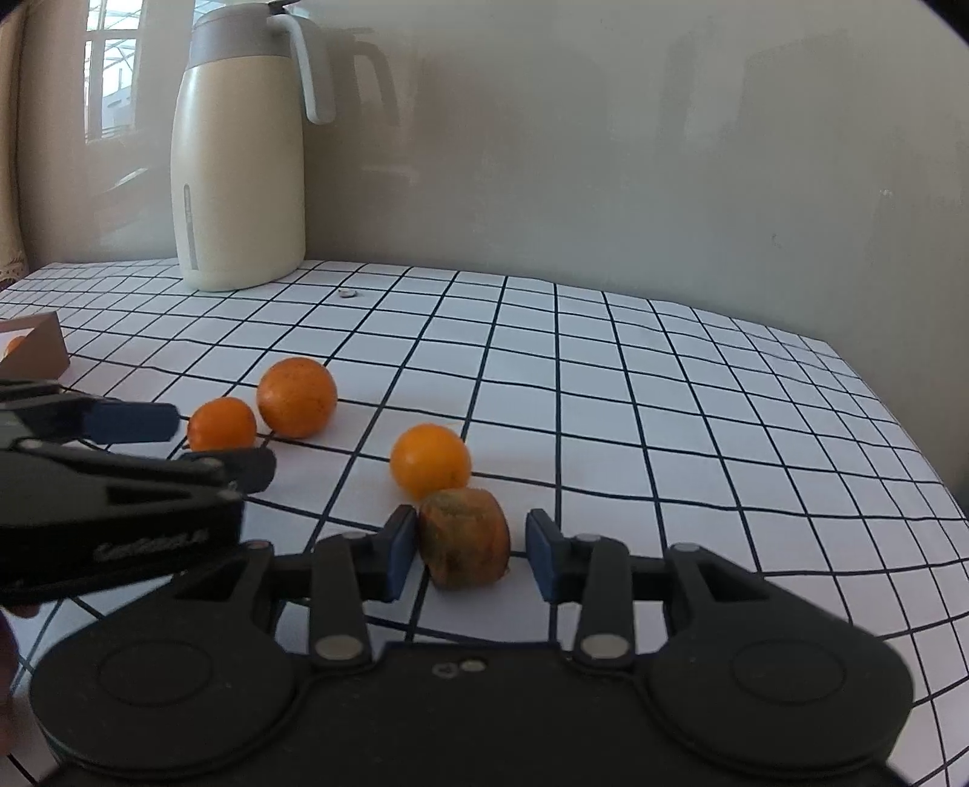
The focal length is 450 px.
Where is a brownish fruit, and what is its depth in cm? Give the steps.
Position in the image: (462, 528)
Opposite edges: (458, 488), (469, 587)
Apparent span = √((469 − 458)² + (587 − 488)²) = 100 px
Real span ≈ 3.1 cm
Distance = focal length × real span ÷ apparent span = 450 × 3.1 ÷ 100 = 13.9 cm
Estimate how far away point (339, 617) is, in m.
0.064
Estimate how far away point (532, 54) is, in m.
0.315
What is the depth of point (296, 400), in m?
0.196
